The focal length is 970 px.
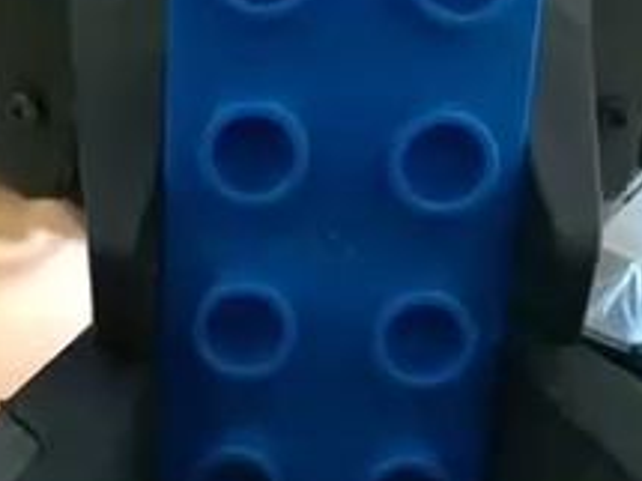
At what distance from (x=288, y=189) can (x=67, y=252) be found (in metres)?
0.480

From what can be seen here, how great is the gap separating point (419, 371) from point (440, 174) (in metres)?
0.019

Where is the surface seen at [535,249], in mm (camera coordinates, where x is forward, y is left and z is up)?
(91, -19, -1)

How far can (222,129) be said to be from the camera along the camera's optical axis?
8.8 cm

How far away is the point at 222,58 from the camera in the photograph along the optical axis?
87 millimetres

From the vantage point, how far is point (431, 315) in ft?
0.305

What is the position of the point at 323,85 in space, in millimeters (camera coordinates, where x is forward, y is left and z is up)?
(88, 0, 14)

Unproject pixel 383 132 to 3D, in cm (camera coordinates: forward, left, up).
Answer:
(8.9, -0.6, 1.0)

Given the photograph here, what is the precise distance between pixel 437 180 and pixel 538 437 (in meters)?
0.024

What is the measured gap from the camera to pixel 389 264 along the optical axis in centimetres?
9.1

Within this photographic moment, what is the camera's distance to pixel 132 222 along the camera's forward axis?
0.296ft

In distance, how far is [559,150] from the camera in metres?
0.095

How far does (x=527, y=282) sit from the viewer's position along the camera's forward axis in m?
0.093

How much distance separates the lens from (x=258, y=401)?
9.3 cm

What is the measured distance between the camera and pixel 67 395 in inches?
3.00

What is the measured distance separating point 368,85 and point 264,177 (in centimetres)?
1.3

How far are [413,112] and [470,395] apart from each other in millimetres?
27

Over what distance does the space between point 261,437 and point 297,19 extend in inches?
1.55
